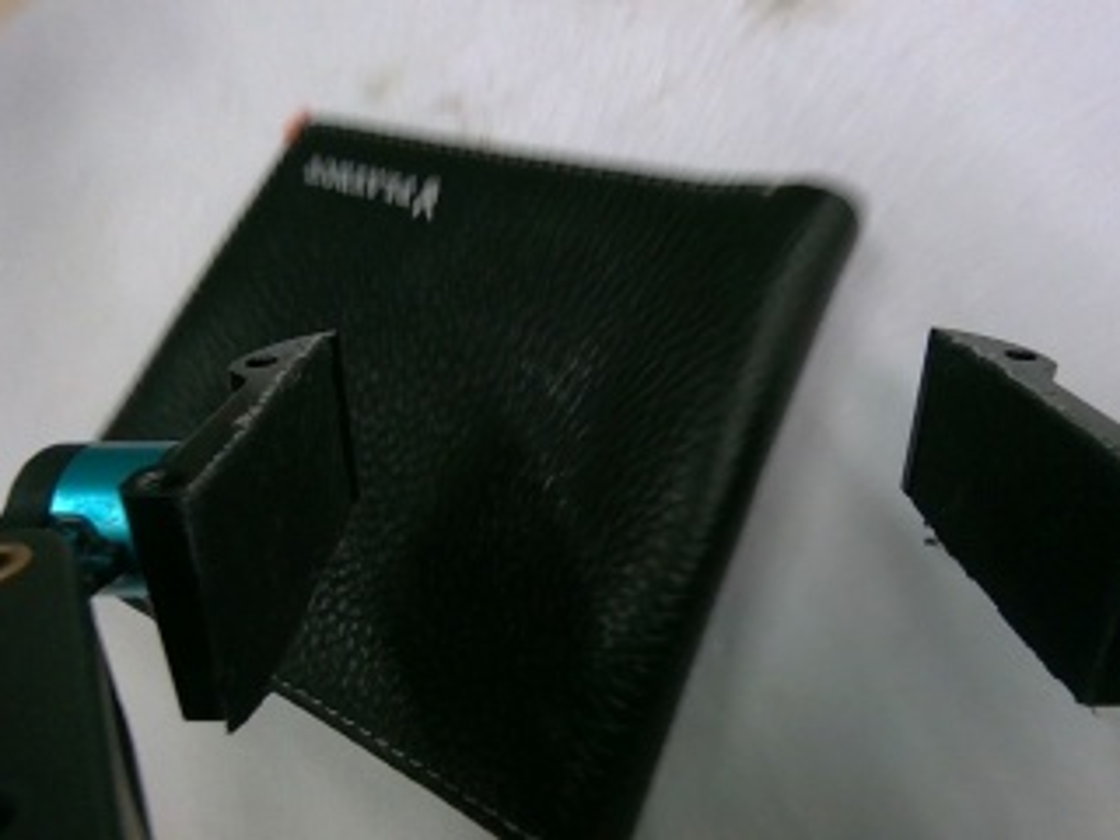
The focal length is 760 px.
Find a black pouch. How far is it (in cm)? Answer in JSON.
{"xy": [572, 306], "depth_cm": 11.5}
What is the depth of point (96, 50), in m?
0.215
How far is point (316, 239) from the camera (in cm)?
13.9
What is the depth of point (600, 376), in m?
0.109
